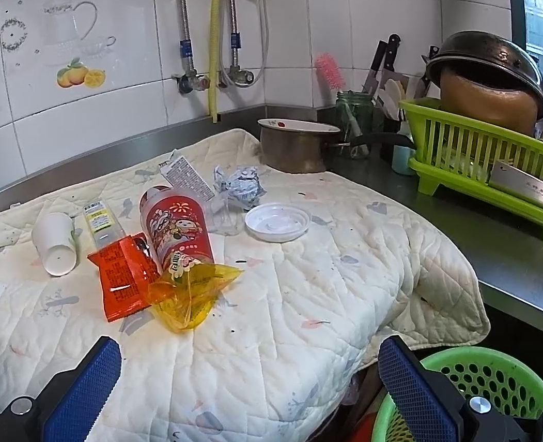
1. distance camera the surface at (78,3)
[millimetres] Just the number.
410
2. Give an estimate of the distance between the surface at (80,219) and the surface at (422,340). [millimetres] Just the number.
646
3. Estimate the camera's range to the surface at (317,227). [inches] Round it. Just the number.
18
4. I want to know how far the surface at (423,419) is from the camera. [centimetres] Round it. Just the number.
7
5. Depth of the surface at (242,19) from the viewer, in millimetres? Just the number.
701
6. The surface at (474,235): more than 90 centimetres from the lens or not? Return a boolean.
False
